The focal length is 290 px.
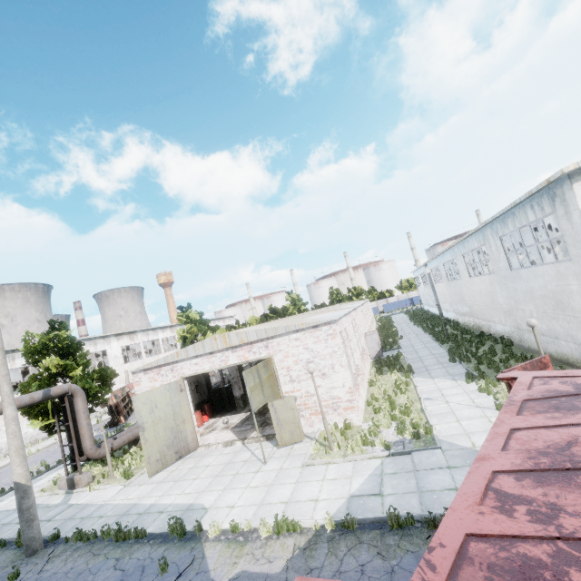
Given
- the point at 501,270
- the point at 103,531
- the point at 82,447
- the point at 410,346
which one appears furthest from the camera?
the point at 410,346

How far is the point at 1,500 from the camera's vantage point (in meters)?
16.3

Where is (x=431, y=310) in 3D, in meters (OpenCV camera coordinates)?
(24.02, 3.32, 49.44)

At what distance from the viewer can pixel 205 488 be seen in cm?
1152

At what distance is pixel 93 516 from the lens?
11688mm

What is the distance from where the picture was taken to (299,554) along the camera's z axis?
705cm

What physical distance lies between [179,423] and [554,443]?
15829 millimetres

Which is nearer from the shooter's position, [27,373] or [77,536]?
[77,536]

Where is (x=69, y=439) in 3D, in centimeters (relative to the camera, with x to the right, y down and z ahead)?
(-1225, 827, 1609)

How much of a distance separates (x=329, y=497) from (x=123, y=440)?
14.6 metres

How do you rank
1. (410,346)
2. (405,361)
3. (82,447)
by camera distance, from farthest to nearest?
(410,346), (405,361), (82,447)

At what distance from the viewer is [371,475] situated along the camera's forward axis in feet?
31.0

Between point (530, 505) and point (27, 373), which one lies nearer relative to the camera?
point (530, 505)

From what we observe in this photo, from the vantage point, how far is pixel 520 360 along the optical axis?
1584 cm

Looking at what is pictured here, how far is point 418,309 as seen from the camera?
61.6 m

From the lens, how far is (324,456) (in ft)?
37.9

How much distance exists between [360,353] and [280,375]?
936cm

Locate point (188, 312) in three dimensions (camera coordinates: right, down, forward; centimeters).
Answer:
(-1079, 235, 3069)

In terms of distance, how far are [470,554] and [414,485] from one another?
694 cm

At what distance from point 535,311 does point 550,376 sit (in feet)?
40.2

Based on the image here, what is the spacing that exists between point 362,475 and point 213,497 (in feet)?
18.3

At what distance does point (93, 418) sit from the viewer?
3544cm

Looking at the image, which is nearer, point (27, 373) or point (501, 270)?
point (501, 270)
